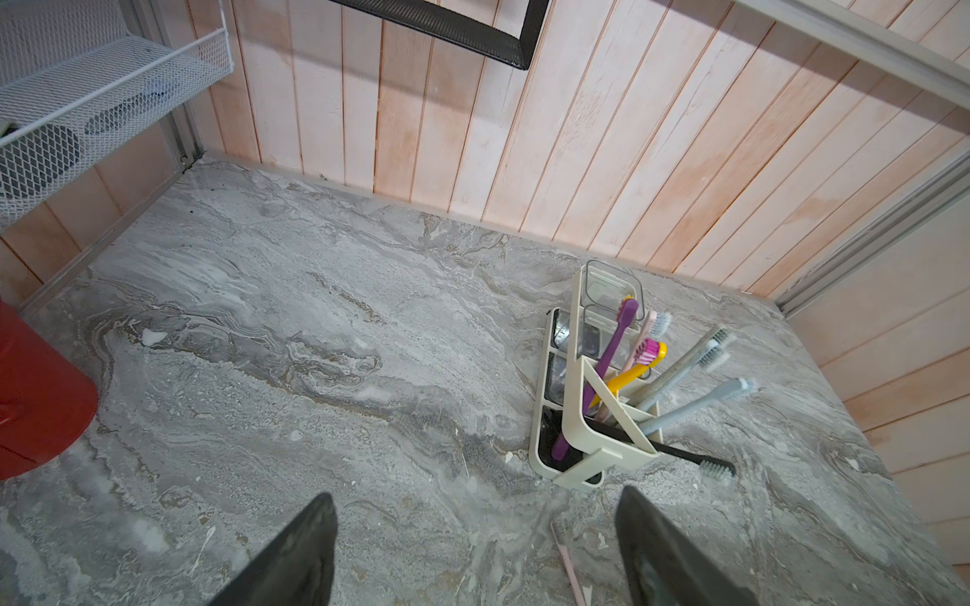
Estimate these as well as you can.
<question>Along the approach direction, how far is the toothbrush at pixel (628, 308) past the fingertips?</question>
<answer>0.206 meters</answer>
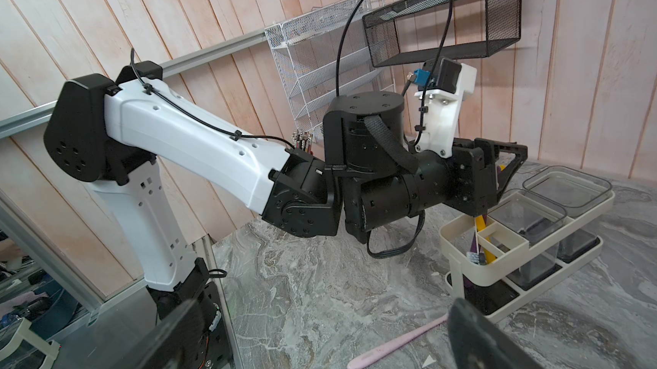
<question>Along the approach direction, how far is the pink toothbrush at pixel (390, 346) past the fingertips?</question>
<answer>0.163 meters</answer>
